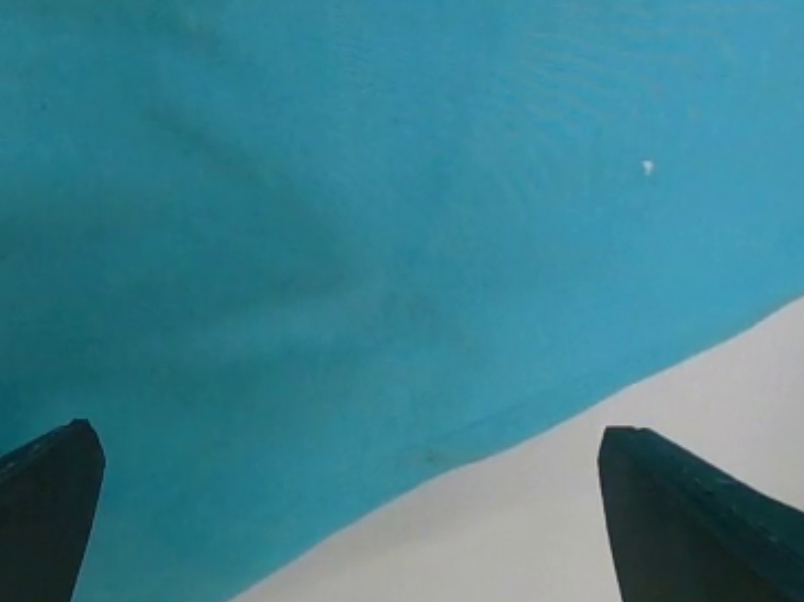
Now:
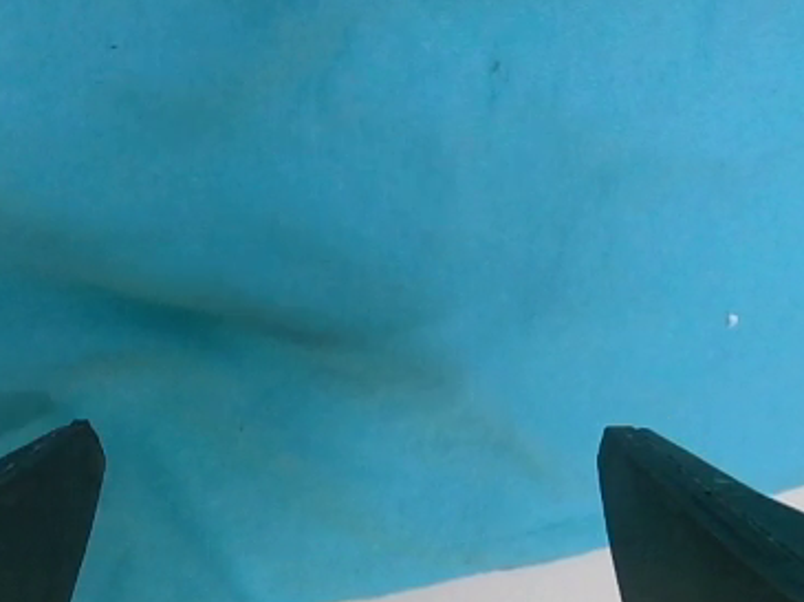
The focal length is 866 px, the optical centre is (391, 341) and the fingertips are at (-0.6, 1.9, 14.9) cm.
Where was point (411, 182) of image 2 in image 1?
[298, 61]
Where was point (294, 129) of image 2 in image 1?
[171, 13]
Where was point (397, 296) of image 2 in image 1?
[305, 192]
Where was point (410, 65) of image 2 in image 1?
out of view
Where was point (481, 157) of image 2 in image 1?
[362, 25]
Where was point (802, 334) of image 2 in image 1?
[719, 173]
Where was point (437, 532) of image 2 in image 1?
[392, 436]
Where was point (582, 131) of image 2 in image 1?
out of view
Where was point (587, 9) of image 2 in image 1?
out of view
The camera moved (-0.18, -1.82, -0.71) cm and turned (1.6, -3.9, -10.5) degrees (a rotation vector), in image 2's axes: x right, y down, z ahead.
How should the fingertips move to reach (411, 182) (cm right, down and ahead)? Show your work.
Same point in image 1: (298, 61)
Lens distortion: small
Corrected for the turn = (298, 61) rotated by (-1.6, 3.9, 10.5) degrees = (407, 81)
Shift in y = 81 - 182 = -101 px
Pixels from centre = 81 - 341 = -260 px
Depth = (focal length * move down - pixels from centre * move ahead) / shift = (866 * (-1.82) - (-260) * (-0.71)) / (-101) = (-1576.12 - 184.6) / (-101) = -1760.72 / (-101) = 17.4 cm
Right of the camera = (x - centre x) * depth / focal length = (411 - 391) * 17.4 / 866 = 0.4 cm
Down from the camera = (y - centre y) * depth / focal length = (182 - 341) * 17.4 / 866 = -3.2 cm
Offset = (right, down, depth) - fingertips = (0.4, -3.2, 17.4) - (-0.6, 1.9, 14.9) = (1.0, -5.1, 2.5) cm
Between the fingers? no
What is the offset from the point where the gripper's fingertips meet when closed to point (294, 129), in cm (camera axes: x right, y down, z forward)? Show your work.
Same point in image 1: (171, 13)
Lens distortion: small
Corrected for the turn = (171, 13) rotated by (-1.6, 3.9, 10.5) degrees = (294, 16)
Shift in y = 16 - 129 = -113 px
Pixels from centre = 16 - 341 = -325 px
Depth = (focal length * move down - pixels from centre * move ahead) / shift = (866 * (-1.82) - (-325) * (-0.71)) / (-113) = (-1576.12 - 230.75) / (-113) = -1806.87 / (-113) = 16.0 cm
Right of the camera = (x - centre x) * depth / focal length = (294 - 391) * 16.0 / 866 = -1.8 cm
Down from the camera = (y - centre y) * depth / focal length = (129 - 341) * 16.0 / 866 = -3.9 cm
Offset = (right, down, depth) - fingertips = (-1.8, -3.9, 16.0) - (-0.6, 1.9, 14.9) = (-1.2, -5.8, 1.1) cm
Between the fingers? no
